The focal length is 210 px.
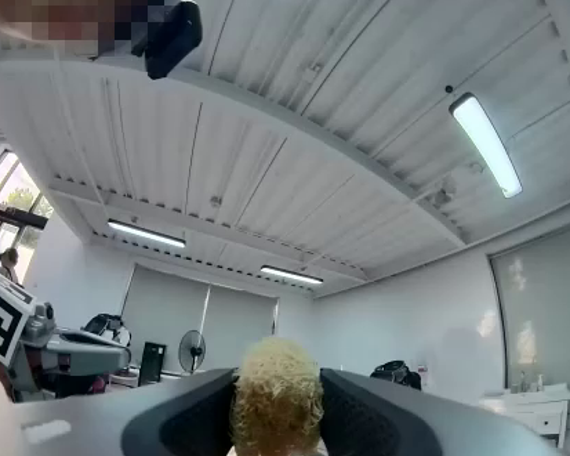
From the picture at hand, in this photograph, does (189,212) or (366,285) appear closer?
(189,212)

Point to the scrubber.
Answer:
(278, 422)

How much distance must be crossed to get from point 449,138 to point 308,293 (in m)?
4.504

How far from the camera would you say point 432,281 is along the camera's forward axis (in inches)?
104.39

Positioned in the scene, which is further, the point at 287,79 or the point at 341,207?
the point at 341,207

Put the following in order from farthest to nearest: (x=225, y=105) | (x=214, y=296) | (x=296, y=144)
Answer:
(x=214, y=296) → (x=296, y=144) → (x=225, y=105)

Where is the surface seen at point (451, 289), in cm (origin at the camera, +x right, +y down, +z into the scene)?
(233.4, 76.5, 233.9)

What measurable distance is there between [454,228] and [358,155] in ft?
5.559

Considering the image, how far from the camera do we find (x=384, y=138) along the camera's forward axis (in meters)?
1.546

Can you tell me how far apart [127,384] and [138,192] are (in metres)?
3.107

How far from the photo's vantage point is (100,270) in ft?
11.137

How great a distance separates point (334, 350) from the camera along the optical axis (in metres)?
3.825

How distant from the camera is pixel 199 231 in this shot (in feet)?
8.877

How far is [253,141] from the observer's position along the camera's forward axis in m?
1.737

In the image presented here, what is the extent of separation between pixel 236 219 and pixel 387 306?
2.863 metres

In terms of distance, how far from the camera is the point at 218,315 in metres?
4.085

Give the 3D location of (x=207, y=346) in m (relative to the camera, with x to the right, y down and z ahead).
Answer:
(-1.618, 2.381, 3.670)

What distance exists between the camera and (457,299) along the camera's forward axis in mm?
2216
